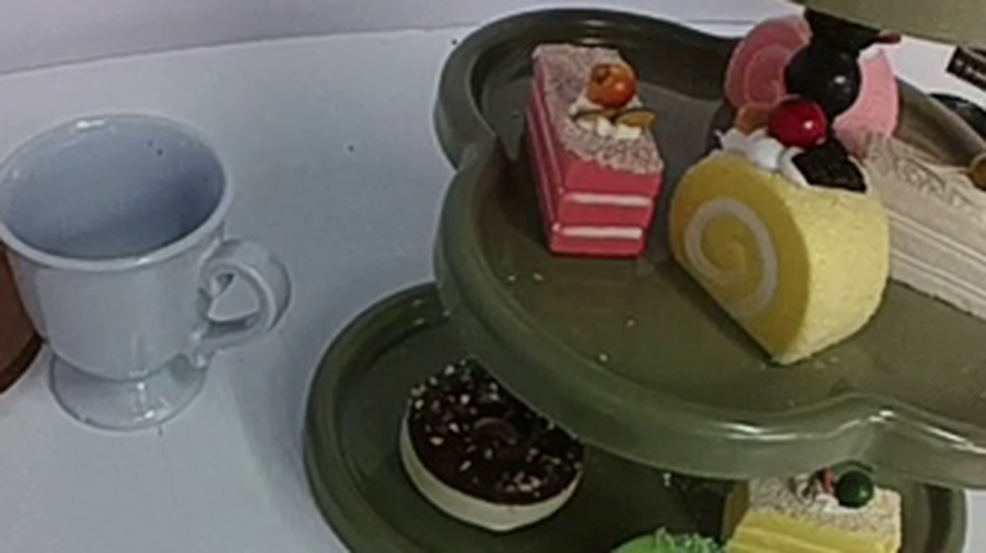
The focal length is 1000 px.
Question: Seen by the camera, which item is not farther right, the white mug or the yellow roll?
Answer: The white mug

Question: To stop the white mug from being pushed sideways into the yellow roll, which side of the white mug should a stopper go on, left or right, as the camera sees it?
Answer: Right

